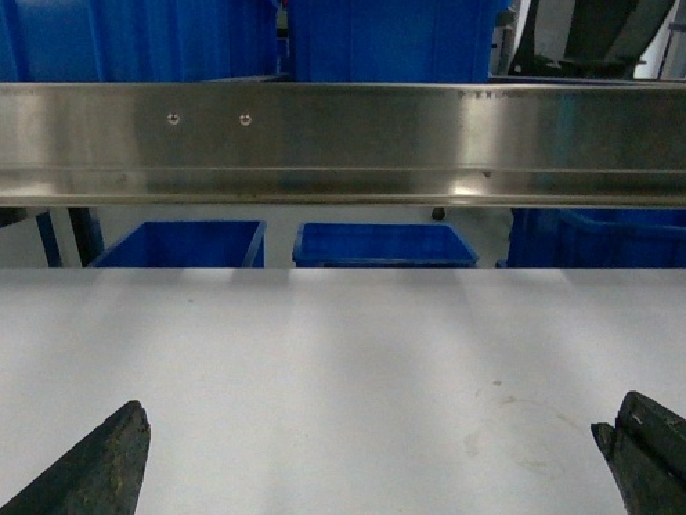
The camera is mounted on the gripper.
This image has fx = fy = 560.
What's the depth to the point at (132, 58)? Answer in a sentence.
Seen from the camera, the point at (132, 58) lies at a depth of 17.7 in.
Not the pixel distance, the real one: how far is the point at (115, 308) from the point at (174, 511)? Answer in a sentence.
Between the point at (115, 308) and the point at (174, 511), the distance is 9.3 in.
Which is farther out, the point at (230, 349) or the point at (174, 511)? Answer in a sentence.
Between the point at (230, 349) and the point at (174, 511), the one lying at greater depth is the point at (230, 349).
